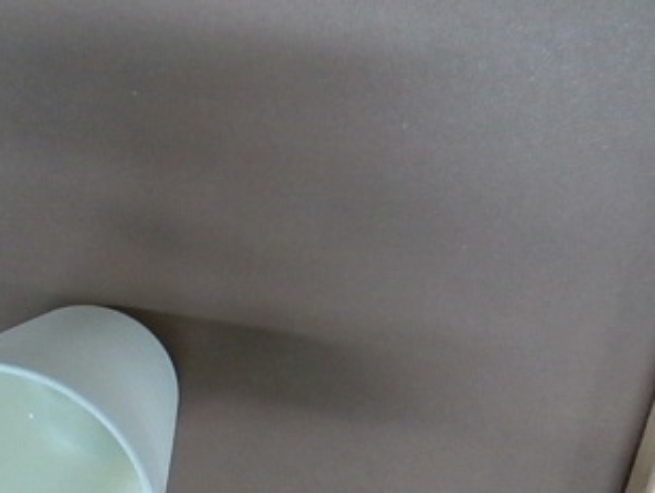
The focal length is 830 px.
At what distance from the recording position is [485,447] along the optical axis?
0.876ft

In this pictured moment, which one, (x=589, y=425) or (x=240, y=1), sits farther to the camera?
(x=589, y=425)

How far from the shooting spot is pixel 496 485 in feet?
0.89

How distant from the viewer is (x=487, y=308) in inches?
10.13

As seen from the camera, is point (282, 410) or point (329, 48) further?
point (282, 410)

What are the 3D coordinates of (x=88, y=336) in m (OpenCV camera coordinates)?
(-0.066, 0.025, 0.224)

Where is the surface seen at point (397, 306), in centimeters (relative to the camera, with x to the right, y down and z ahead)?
(2.2, 1.9, 25.8)

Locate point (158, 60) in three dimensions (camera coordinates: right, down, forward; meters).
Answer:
(-0.050, -0.055, 0.244)

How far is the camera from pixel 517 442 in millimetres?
266

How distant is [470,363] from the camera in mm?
261

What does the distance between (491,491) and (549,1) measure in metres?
0.15

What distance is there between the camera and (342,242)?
254 mm

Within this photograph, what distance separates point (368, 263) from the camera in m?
0.26

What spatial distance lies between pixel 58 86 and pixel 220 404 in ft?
0.36

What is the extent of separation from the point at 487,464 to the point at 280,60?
0.471ft

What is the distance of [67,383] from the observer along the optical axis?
183mm

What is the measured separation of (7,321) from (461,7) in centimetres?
17.0

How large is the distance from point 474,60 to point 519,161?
0.03 m

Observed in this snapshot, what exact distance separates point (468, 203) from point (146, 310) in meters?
0.10

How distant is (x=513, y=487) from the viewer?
27.0 centimetres
